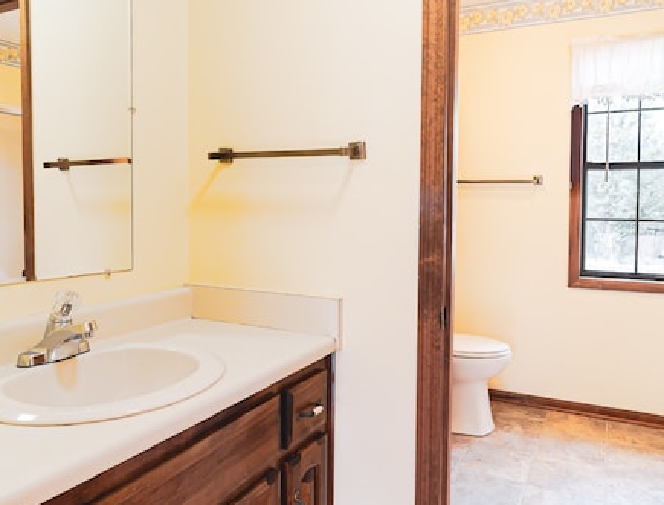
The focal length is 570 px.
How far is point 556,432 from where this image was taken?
3.02 meters

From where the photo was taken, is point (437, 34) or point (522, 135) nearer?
point (437, 34)

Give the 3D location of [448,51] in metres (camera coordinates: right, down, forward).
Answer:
(0.29, -0.51, 1.44)

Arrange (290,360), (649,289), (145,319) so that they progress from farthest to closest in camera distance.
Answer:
1. (649,289)
2. (145,319)
3. (290,360)

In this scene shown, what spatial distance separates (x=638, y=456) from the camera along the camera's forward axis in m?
2.77

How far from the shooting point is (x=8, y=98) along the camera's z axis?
1.27 m

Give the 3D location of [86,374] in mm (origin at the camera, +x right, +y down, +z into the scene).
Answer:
(-572, 283, 1279)

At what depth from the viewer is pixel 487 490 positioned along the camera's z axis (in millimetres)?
2406

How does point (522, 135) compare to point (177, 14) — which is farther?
point (522, 135)

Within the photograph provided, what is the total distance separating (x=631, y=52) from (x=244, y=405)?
9.26 ft

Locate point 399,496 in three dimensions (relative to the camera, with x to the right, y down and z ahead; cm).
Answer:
(17, 65, 155)

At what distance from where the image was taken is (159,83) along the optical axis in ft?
5.46

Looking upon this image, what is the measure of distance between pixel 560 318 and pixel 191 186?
7.71 ft

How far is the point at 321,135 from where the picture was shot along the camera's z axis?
1587mm

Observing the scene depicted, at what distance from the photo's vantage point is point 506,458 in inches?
106

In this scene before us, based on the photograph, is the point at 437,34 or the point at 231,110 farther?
the point at 231,110

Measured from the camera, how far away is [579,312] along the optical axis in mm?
3245

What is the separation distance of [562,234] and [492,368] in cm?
88

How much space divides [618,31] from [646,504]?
7.43 ft

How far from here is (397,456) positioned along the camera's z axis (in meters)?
1.54

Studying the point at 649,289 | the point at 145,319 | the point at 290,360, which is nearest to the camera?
the point at 290,360

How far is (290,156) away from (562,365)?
2.38m

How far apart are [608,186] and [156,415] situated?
298 centimetres
